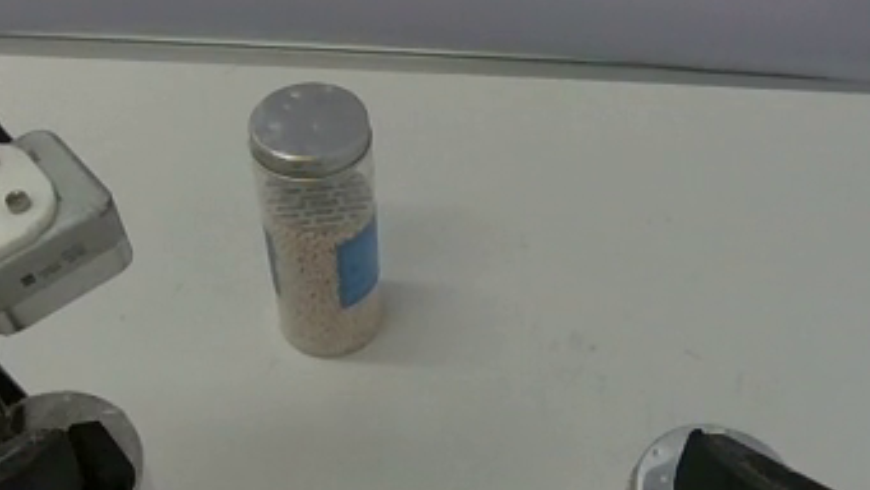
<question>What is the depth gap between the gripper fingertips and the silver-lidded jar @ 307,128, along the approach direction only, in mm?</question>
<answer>287mm</answer>
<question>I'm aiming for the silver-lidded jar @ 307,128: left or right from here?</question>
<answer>left</answer>
